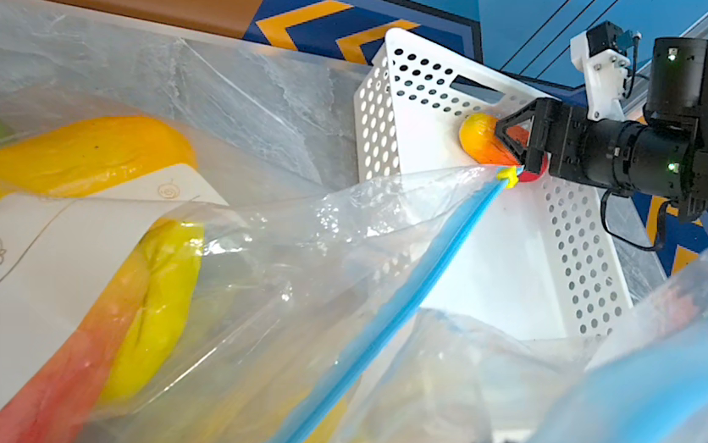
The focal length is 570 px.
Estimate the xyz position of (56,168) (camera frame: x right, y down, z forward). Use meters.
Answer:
(-0.136, -0.027, 0.318)

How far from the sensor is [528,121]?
1.893 feet

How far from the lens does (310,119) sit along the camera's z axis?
1.783 ft

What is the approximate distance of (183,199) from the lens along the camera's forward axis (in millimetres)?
329

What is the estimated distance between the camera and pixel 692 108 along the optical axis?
1.298 feet

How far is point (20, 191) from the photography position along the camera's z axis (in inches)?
11.91

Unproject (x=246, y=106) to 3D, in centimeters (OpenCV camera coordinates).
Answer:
(-8.5, -9.4, 51.7)

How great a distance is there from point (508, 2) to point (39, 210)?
1.590ft

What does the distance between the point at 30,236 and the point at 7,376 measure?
0.054 metres

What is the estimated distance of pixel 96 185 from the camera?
319 mm

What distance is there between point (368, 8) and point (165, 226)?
0.342 m

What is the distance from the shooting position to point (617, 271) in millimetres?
540

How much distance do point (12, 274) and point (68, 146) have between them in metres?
0.074

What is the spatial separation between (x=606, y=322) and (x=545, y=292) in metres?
0.071

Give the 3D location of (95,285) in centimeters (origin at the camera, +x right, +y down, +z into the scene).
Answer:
(-10.5, 2.3, 28.7)

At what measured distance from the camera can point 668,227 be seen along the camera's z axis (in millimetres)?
780

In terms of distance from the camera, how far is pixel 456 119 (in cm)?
61.7

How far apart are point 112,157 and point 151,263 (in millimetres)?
64
